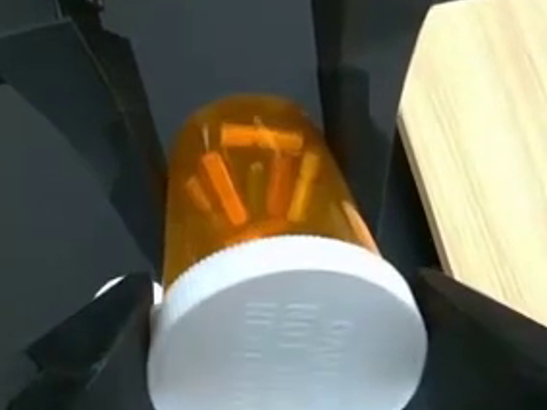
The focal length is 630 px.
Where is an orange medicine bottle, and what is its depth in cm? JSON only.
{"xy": [286, 360], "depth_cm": 9.5}
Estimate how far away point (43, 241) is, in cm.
40.0
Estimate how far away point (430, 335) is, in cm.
9.5
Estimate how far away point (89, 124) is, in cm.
13.2
